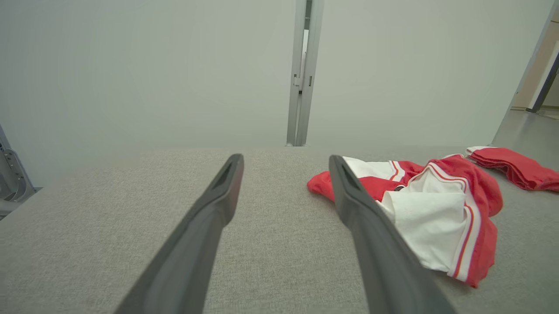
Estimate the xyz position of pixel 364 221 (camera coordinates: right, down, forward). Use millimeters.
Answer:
(29, 24, 72)

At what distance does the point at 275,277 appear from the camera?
22.1 cm

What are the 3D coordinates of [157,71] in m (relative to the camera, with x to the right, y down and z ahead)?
(-0.391, -0.251, 0.673)

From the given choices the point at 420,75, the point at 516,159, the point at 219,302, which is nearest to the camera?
the point at 219,302

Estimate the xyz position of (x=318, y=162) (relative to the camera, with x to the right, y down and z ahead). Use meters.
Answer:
(0.080, 0.026, 0.441)

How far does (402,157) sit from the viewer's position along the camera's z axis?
1.607 feet

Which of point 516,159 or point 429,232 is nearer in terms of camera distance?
point 429,232

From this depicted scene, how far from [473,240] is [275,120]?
2.155ft

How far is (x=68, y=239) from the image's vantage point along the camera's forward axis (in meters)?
0.246

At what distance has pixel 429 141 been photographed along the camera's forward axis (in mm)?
935

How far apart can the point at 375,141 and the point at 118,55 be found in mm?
966

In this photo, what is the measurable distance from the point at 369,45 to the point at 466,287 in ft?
2.361

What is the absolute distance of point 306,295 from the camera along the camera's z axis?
20.8 centimetres

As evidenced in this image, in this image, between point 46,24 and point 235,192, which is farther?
point 46,24

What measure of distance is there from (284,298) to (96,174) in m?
0.387

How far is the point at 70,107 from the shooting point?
2.225 ft

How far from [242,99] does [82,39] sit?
0.500 metres

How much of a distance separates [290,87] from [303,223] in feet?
1.859

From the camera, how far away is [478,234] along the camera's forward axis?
22.0cm

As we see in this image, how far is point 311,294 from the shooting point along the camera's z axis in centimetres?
21.0

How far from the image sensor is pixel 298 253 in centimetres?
24.6

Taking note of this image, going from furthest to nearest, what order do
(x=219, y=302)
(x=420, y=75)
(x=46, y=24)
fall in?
(x=420, y=75) > (x=46, y=24) > (x=219, y=302)

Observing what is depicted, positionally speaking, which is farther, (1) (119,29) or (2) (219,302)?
(1) (119,29)
